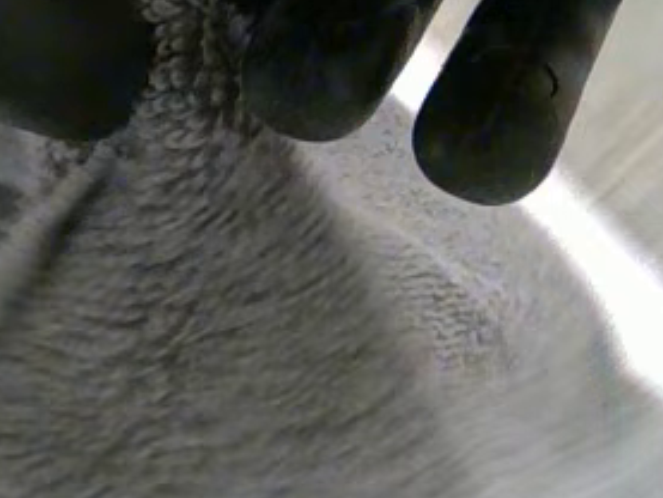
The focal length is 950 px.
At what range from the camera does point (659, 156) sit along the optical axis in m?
0.636

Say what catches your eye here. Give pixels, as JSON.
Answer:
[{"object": "towel", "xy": [228, 456]}]

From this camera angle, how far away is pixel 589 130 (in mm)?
664

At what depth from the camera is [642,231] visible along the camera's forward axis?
0.644 m

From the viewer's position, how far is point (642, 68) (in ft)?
2.103

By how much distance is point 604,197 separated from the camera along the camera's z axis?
0.658 m
